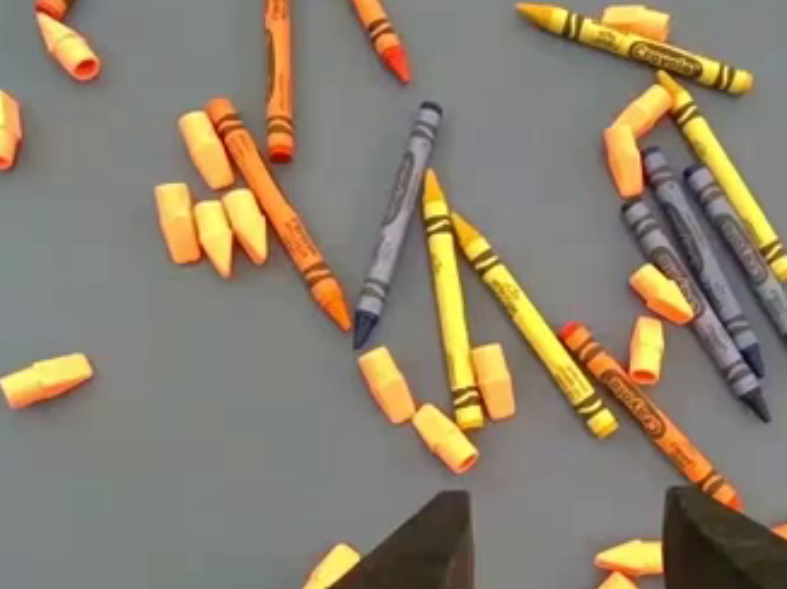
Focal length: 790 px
[request] With columns numbered from the left edge, is the column shift that would bring the yellow crayon seen at column 691, row 119 to the centre positive or negative?
[reply] negative
[request] In a left-to-right scan of the image, is the yellow crayon seen at column 691, row 119 met after or before the midpoint?
[reply] after
[request] Measuring the orange crayon seen at column 283, row 216's sideways offset from the gripper along the camera's right-to-left axis, is it negative or positive?
[reply] positive
